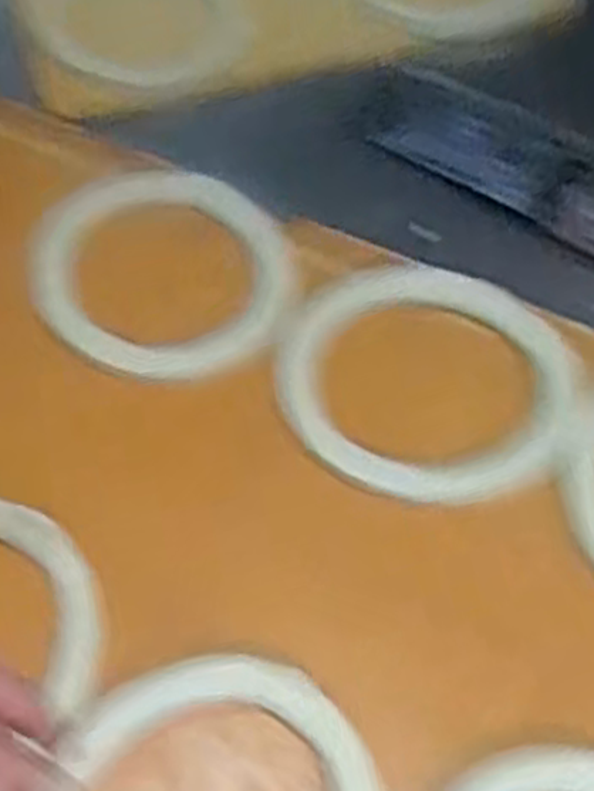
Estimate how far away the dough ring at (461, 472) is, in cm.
57.7
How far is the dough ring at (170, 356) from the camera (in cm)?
61.9
